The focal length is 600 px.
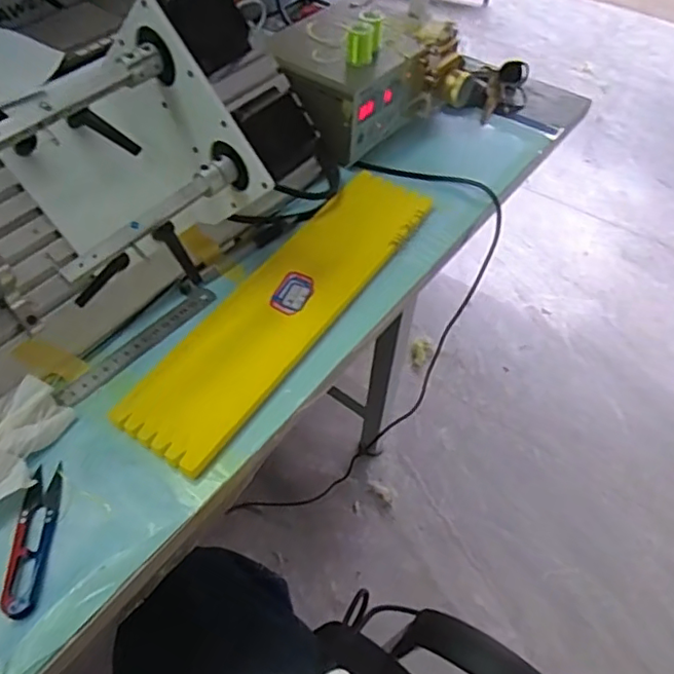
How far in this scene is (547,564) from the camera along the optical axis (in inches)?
43.38

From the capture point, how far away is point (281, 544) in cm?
110.7

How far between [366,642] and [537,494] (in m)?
0.683

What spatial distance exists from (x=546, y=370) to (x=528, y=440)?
23.7cm

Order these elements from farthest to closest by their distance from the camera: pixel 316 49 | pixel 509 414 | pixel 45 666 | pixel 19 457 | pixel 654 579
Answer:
pixel 509 414
pixel 654 579
pixel 316 49
pixel 19 457
pixel 45 666

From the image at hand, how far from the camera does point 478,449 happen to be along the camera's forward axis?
1200 millimetres

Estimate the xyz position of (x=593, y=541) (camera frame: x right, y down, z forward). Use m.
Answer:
(0.485, 0.390, 1.142)

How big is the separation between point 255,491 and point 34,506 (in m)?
0.771

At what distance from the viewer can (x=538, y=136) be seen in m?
0.698

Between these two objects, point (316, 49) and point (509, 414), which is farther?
point (509, 414)

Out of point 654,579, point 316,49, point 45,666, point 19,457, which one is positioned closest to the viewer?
point 45,666

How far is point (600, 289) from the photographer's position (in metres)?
1.639

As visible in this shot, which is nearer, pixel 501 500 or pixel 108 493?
pixel 108 493

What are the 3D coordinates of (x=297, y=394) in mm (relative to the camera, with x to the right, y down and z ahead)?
(-31, 44, 455)

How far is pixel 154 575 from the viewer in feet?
1.245

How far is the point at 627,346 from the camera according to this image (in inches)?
58.92

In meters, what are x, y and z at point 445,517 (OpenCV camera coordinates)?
(0.208, 0.347, 1.147)

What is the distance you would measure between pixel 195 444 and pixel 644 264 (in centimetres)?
164.1

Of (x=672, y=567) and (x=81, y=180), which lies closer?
(x=81, y=180)

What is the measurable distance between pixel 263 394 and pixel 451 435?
0.919m

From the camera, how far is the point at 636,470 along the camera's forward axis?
128.1 cm

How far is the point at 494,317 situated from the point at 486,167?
2.999 feet

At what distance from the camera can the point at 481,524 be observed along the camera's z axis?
1140 mm
